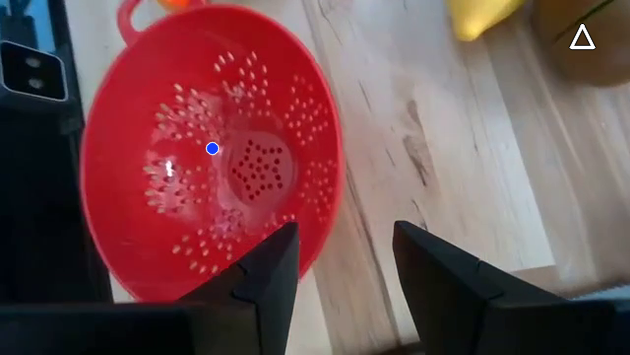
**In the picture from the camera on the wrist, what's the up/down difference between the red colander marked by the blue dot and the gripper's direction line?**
up by 0.4 centimeters

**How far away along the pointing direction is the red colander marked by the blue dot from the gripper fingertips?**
9.3 centimeters

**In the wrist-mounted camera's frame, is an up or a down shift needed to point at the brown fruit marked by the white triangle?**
up

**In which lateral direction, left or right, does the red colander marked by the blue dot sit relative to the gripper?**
left

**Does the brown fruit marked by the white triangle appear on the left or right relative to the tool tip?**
right

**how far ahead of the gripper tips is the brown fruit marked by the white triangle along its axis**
4.8 centimeters

